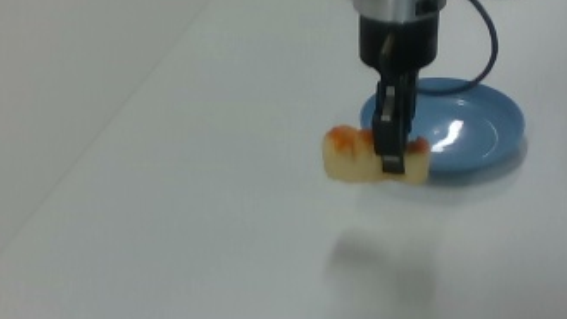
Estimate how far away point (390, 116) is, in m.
0.984
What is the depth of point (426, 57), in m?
0.981
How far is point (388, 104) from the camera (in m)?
0.990
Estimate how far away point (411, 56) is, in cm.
97.2
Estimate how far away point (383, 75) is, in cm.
98.7
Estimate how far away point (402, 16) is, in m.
0.944
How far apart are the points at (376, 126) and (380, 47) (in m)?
0.074
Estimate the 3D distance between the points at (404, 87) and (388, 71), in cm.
2.8
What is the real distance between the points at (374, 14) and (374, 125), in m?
0.104
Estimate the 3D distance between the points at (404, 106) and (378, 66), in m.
0.054
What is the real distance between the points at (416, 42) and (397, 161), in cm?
13.6
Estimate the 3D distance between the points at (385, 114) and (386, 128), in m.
0.013
